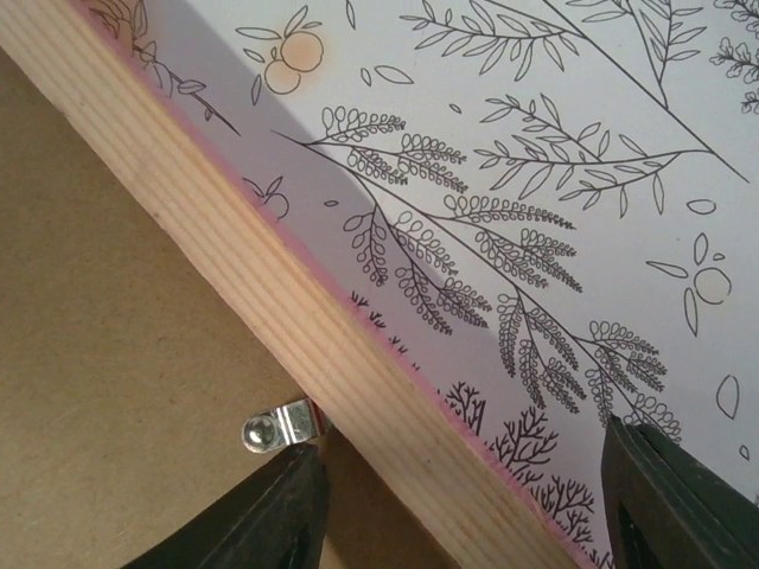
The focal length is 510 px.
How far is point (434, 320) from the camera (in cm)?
11.1
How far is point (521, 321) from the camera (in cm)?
11.1
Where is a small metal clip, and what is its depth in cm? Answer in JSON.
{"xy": [278, 424], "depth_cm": 10.1}
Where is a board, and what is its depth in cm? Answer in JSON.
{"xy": [67, 391], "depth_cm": 10.3}
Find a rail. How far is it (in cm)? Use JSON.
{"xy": [221, 249], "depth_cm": 9.4}
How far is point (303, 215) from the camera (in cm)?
11.3
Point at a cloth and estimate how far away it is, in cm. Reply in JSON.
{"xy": [612, 178], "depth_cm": 11.3}
